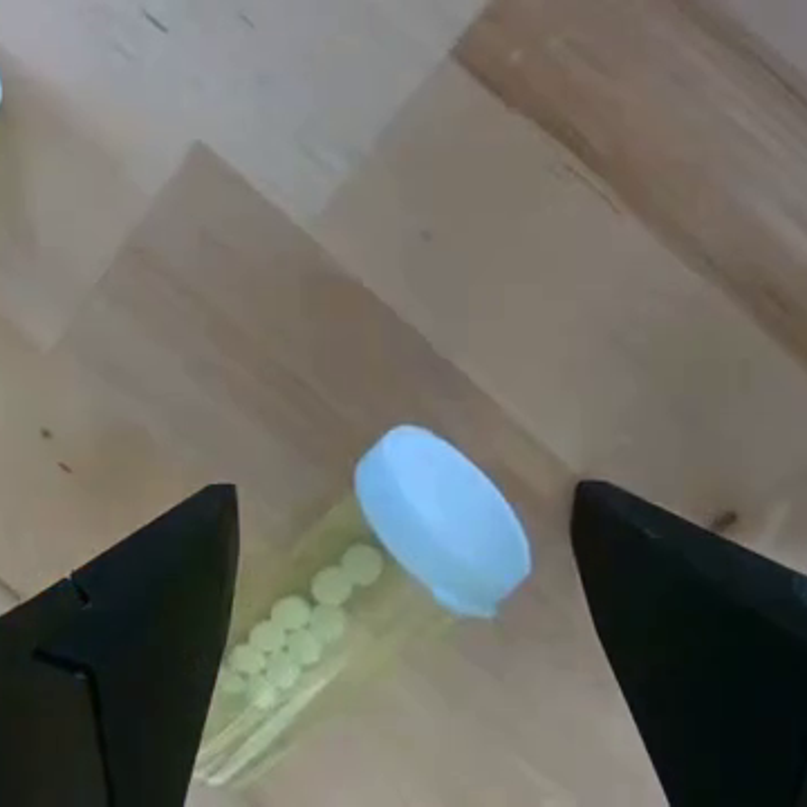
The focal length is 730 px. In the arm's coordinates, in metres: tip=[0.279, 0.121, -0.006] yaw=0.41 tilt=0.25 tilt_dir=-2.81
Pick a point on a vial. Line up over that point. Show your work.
Vial: pixel (350, 604)
Where the gripper would land: (426, 518)
Offset right in the image ≈ -0.012 m
Offset up in the image ≈ -0.017 m
Image right, in the arm's axes = (cos(yaw), sin(yaw)) = (cos(0.41), sin(0.41)) = (0.917, 0.399)
Image up, in the arm's axes = (-sin(yaw), cos(yaw)) = (-0.399, 0.917)
Move = offset right × image right + offset up × image up = -0.012 × (0.917, 0.399) + (-0.017) × (-0.399, 0.917) = (-0.004, -0.020) m
Target = tip + move = (0.279, 0.121) + (-0.004, -0.020) = (0.275, 0.101) m
Distance to move = √((-0.004)² + (-0.020)²) = 0.02040 m
Lined up to begin with (within 0.02 m)? 0.02040 ≥ 0.02, so no
